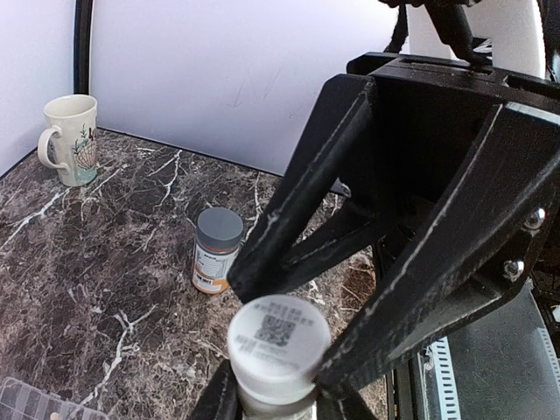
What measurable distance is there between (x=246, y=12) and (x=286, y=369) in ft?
1.974

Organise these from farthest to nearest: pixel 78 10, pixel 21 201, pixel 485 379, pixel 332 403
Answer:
pixel 78 10 > pixel 21 201 > pixel 485 379 > pixel 332 403

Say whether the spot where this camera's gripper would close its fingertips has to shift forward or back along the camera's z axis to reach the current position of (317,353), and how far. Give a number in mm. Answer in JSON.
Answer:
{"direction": "back", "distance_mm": 28}

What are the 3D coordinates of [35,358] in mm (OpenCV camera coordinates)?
(-266, 165, 235)

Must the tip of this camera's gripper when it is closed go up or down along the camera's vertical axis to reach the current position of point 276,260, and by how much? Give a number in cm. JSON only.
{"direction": "up", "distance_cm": 3.9}

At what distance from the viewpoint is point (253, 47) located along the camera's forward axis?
1.754 feet

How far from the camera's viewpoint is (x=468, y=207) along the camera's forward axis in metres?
0.052

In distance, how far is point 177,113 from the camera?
2.101 feet

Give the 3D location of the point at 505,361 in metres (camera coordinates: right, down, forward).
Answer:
(0.420, 0.271, 0.380)

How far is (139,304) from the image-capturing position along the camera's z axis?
33.5 centimetres

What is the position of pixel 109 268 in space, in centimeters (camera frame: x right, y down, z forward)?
(-21.8, 7.6, 35.8)

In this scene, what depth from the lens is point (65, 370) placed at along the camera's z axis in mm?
241

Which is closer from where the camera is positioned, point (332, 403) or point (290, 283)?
point (332, 403)

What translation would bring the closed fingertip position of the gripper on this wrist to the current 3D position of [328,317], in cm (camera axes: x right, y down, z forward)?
(7.5, 9.2, 30.1)

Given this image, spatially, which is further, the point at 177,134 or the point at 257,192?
the point at 177,134

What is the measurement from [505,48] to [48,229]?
1.685ft

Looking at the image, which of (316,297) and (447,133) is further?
(316,297)

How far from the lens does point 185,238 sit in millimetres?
436

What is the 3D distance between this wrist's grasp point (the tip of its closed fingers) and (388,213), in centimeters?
7.5

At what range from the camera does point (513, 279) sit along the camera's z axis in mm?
69

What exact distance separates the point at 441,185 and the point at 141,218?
1.428 ft

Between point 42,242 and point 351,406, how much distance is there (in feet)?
1.493

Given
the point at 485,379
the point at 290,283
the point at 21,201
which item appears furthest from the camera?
the point at 21,201

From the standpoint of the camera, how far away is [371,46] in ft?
1.648

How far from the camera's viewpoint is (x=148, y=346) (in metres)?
0.298

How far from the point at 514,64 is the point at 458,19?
2.4 centimetres

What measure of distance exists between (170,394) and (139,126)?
610 millimetres
